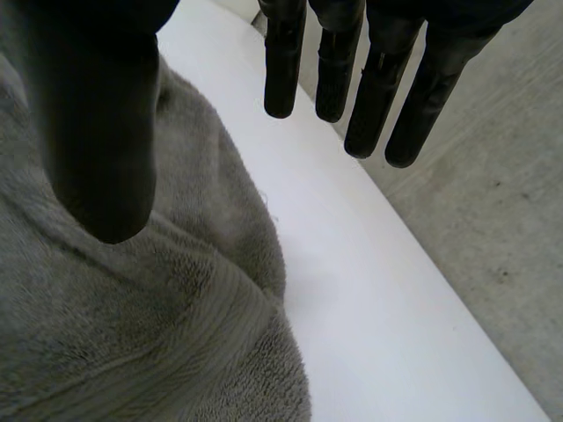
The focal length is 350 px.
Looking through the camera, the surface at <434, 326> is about 43 cm away.
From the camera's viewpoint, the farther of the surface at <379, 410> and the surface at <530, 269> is the surface at <530, 269>.
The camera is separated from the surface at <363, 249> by 44 cm.
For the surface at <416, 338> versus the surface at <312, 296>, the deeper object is the surface at <416, 338>.
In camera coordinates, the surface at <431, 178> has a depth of 59 cm.
